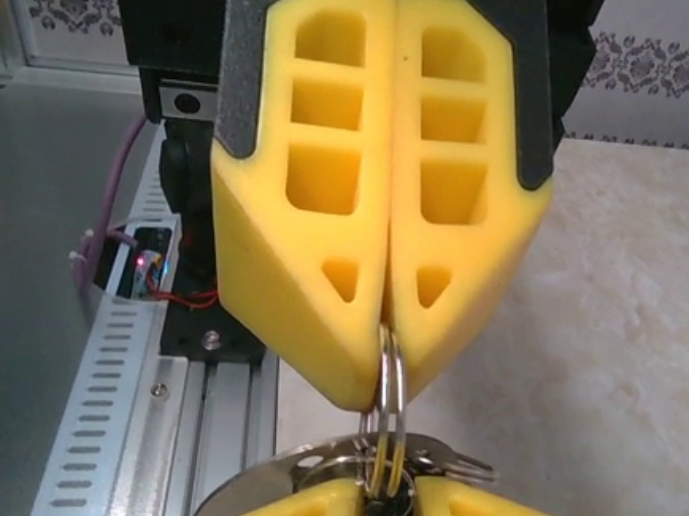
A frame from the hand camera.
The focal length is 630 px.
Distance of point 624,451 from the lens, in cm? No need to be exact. 41 centimetres
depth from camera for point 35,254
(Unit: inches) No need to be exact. 19 inches
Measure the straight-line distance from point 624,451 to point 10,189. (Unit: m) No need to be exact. 0.53 metres
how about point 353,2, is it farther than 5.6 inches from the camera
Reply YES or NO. NO
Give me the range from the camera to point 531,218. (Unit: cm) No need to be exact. 9 centimetres
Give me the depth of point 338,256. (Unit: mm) 85 millimetres
